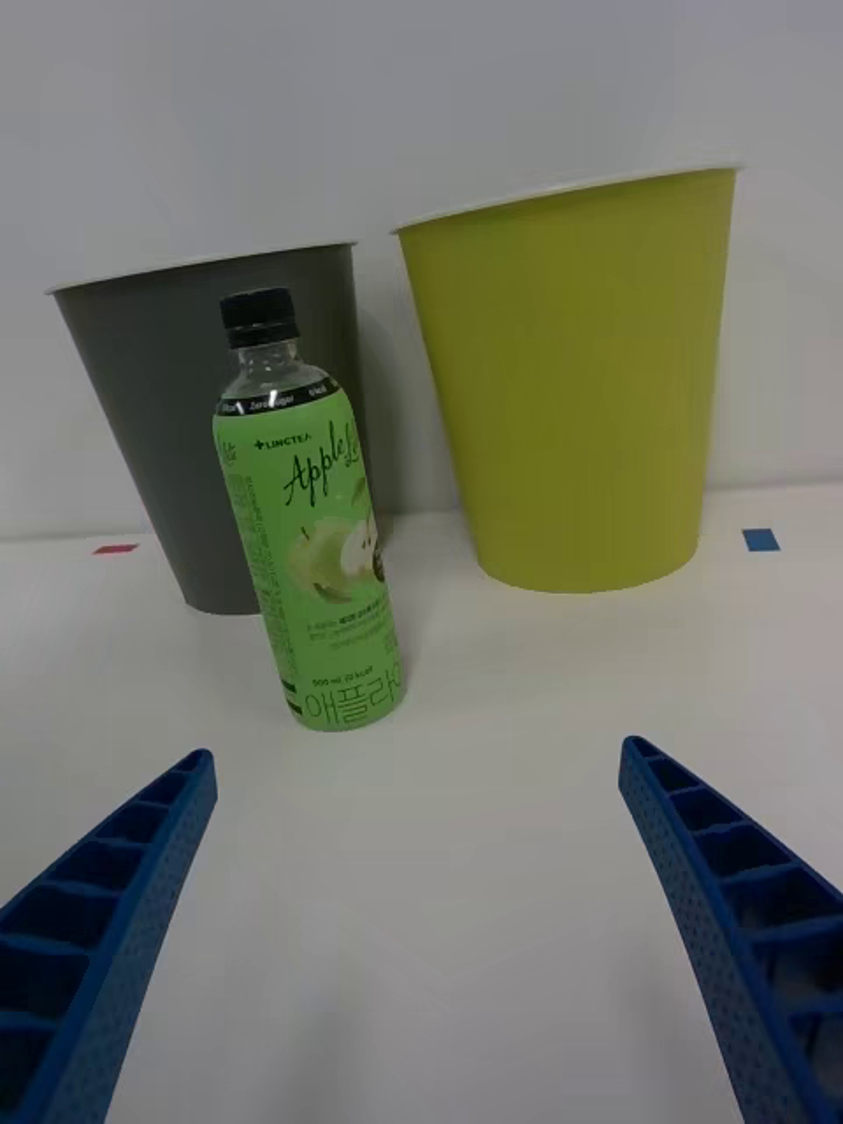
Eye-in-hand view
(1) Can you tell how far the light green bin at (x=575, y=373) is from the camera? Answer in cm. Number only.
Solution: 37.6
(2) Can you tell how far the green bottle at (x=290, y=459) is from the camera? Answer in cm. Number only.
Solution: 28.7
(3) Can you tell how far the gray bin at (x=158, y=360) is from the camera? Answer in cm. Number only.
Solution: 40.1
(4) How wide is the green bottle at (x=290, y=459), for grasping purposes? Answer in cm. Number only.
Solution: 6.0
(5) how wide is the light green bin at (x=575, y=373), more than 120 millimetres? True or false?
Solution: true
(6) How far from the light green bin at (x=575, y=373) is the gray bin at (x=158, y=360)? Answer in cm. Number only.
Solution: 23.9
